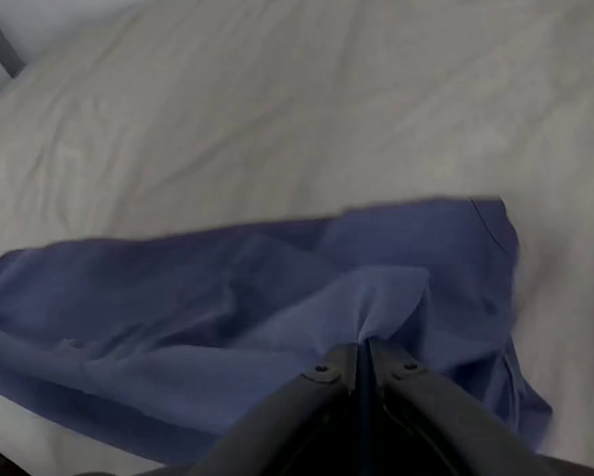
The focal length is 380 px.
Query: Depth check: is the spot at pixel (336, 206) in front of the spot at pixel (210, 154) from the camera's point of view?
A) Yes
B) No
Result: A
Query: whether the spot at pixel (293, 183) is farther from the viewer than the spot at pixel (354, 55)
A) No
B) Yes
Result: A
Query: depth from camera for the spot at pixel (188, 123)
A) 797 mm
B) 419 mm
C) 220 mm
D) 115 mm
Result: B
